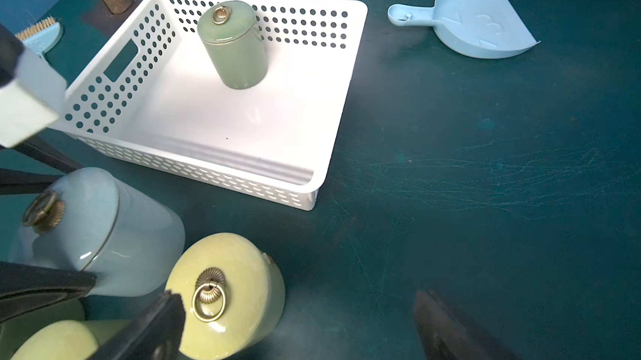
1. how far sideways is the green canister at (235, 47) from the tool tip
left by 8.1 cm
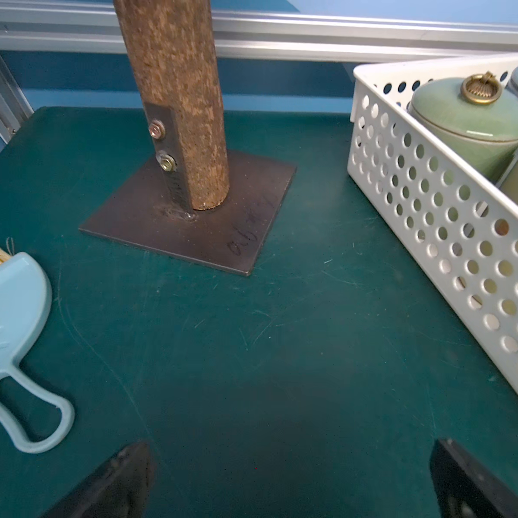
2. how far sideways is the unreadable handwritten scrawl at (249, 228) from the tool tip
left by 3.5 cm
